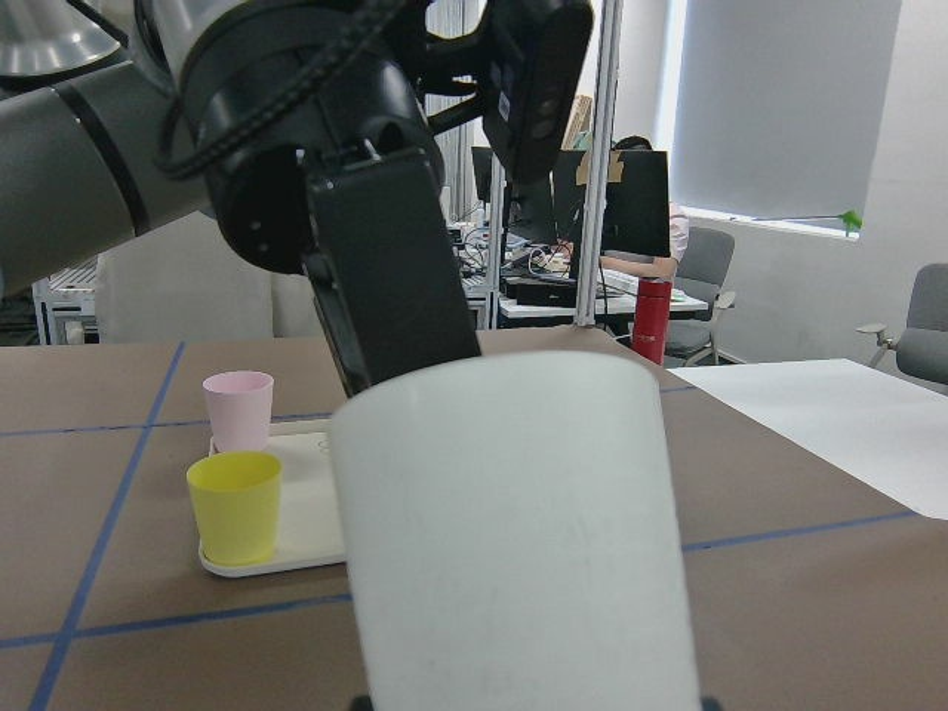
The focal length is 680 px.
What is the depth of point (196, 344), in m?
1.232
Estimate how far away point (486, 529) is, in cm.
11.3
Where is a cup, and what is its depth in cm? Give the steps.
Pixel: (231, 485)
Edge pixels: (234, 452), (234, 565)
Size in pixels = 565 - 452 = 113 px
Real size ≈ 9.7 cm
Depth = focal length × real size / size in pixels = 680 × 9.7 / 113 = 58.4 cm
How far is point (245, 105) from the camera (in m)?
0.192
